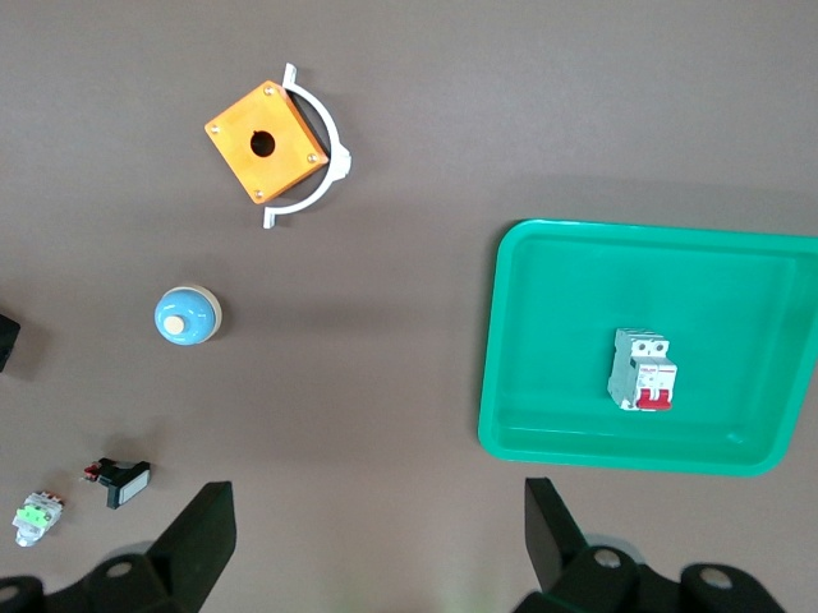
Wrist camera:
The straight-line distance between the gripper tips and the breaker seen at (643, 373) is 15 inches.
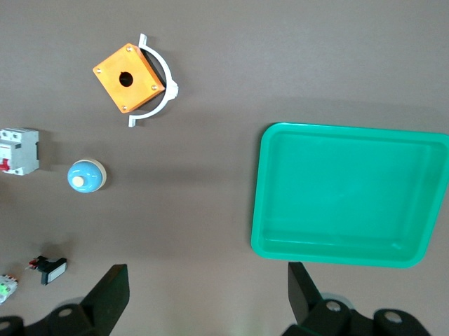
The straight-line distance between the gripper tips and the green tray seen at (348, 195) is 17 inches.
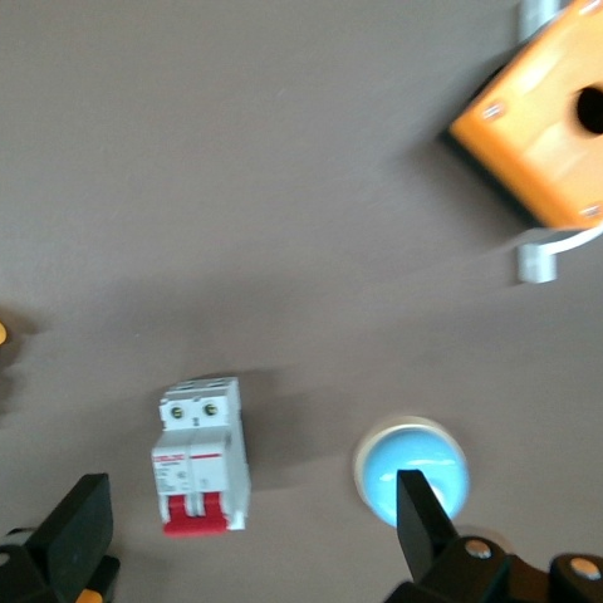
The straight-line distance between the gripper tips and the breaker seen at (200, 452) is 3 inches.
